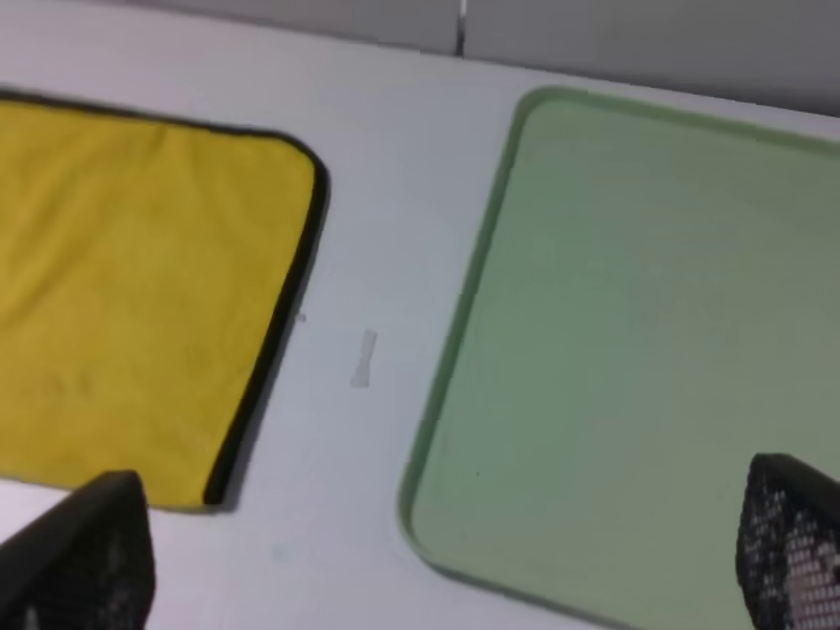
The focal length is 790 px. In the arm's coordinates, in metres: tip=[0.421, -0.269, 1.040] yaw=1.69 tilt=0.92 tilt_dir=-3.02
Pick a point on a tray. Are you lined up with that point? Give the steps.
Tray: at (643, 341)
Spot straight below the gripper: below the picture
Gap right in the picture ≈ 0.135 m
Gap up in the picture ≈ 0.205 m
Picture right, in the arm's axes = (cos(yaw), sin(yaw)) = (cos(1.69), sin(1.69)) = (-0.119, 0.993)
Picture up, in the arm's axes = (-sin(yaw), cos(yaw)) = (-0.993, -0.119)
Move = gap right × picture right + gap up × picture up = 0.135 × (-0.119, 0.993) + 0.205 × (-0.993, -0.119) = (-0.220, 0.110) m
New position = tip + move = (0.421, -0.269) + (-0.220, 0.110) = (0.201, -0.159) m
Distance to move = √((-0.220)² + 0.110²) = 0.246 m
Lined up (within 0.02 m)? 0.246 ≥ 0.02, so no
